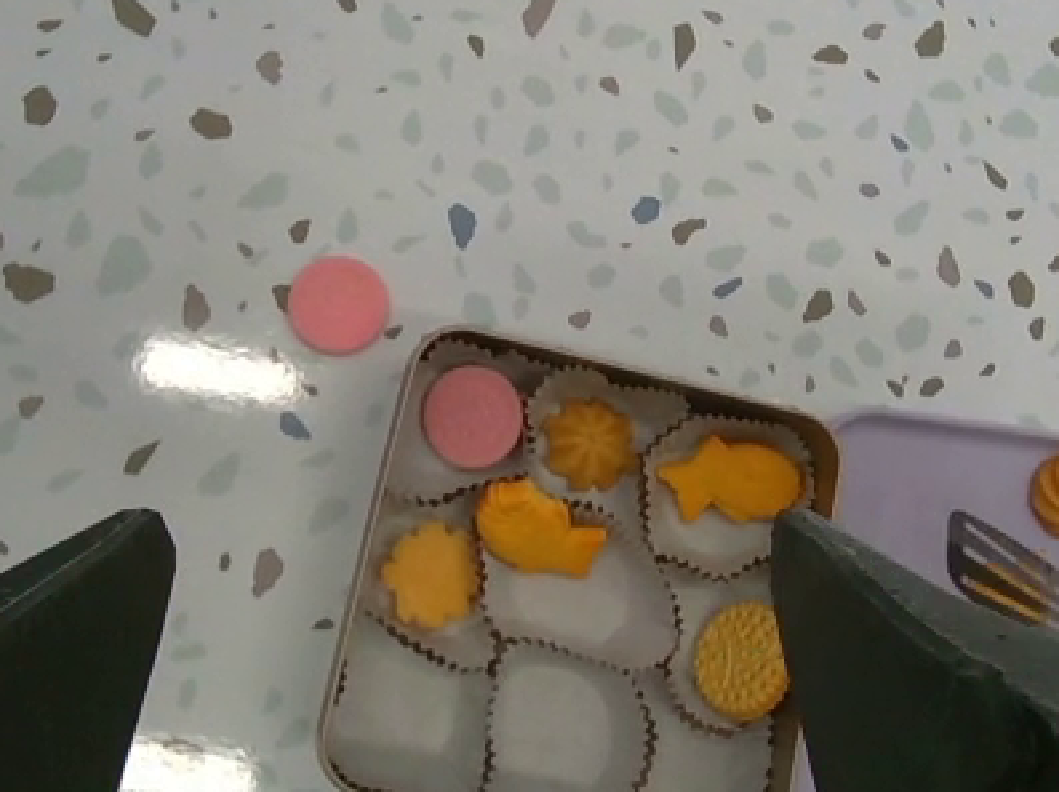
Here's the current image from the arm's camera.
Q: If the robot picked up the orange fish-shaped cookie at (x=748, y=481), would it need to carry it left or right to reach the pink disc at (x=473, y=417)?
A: left
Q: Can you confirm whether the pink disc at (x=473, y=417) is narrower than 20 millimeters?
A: nope
